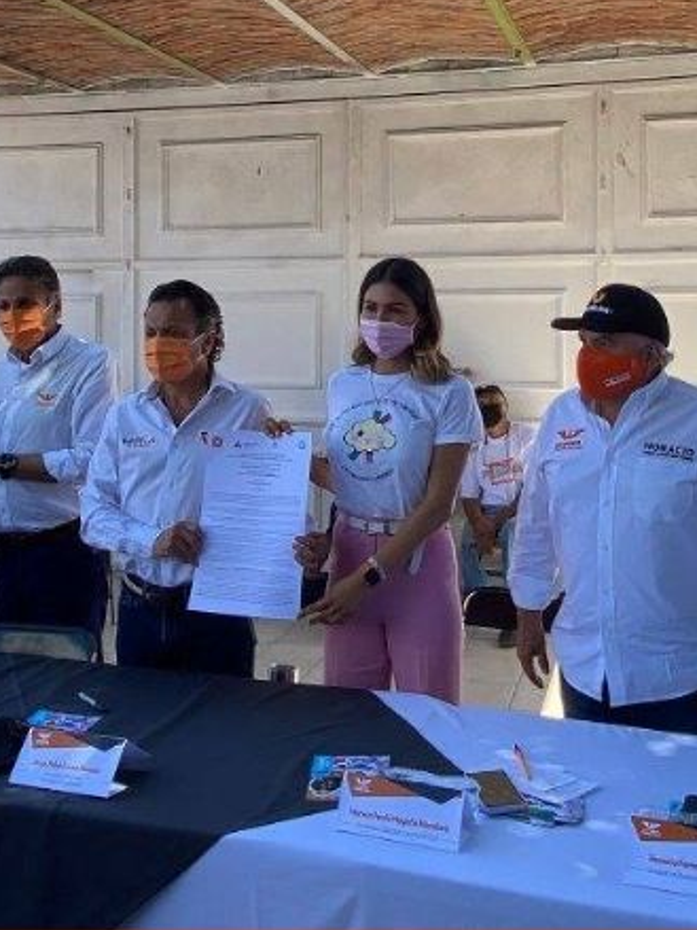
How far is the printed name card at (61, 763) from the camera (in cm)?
191.3
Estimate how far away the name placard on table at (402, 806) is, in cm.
171.1
